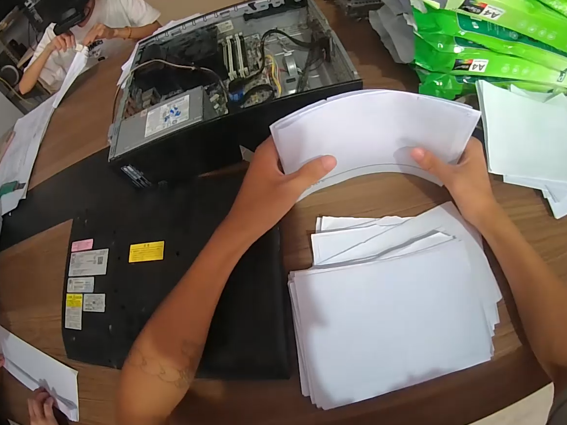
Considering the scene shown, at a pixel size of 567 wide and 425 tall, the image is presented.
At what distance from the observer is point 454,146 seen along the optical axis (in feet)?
0.953

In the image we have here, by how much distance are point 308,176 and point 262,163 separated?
4.9 cm

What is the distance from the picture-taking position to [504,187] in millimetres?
343

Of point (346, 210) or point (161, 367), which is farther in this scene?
point (346, 210)

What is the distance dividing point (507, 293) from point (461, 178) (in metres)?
0.157

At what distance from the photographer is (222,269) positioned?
0.973 ft

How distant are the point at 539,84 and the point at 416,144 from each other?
0.319 m

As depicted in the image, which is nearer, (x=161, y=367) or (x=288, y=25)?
(x=161, y=367)

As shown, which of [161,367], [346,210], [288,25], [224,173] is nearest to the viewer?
[161,367]

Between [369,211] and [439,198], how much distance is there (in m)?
0.099

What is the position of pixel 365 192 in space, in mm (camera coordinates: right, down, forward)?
(107, -27, 379)

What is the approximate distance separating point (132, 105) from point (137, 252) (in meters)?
0.274

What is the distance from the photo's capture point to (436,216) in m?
0.346

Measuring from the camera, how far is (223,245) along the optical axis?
29.5 cm

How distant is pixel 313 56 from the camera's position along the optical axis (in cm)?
50.3

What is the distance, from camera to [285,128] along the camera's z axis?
27.4 centimetres

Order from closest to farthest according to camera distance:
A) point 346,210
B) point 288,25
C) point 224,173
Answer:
point 346,210
point 224,173
point 288,25

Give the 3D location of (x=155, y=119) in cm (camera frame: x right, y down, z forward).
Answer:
(-18.5, -13.5, 38.8)

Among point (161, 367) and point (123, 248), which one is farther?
point (123, 248)

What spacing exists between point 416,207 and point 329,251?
127mm

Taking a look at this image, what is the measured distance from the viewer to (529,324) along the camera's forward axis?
0.794 ft

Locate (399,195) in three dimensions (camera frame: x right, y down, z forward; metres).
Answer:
(0.150, -0.023, 0.371)

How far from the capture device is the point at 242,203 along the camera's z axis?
301 mm
